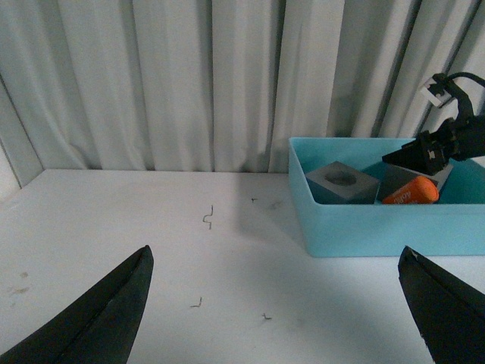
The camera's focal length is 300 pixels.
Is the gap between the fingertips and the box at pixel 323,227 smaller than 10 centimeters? no
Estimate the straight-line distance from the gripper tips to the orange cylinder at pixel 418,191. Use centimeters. The gap is 42.6 centimeters.
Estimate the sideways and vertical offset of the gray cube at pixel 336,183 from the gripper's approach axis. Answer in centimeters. It's 14.6 centimeters right and 17.5 centimeters down in the gripper's frame.
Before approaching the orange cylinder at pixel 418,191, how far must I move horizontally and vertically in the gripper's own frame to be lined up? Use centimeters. You'd move 25.3 centimeters right and 15.9 centimeters down.
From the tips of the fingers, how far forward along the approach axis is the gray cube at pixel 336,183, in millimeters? 355 millimeters along the approach axis.
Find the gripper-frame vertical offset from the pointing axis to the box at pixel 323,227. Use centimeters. The up/down offset of the box at pixel 323,227 from the tool axis, in the end effector's frame, is 19.2 centimeters down.
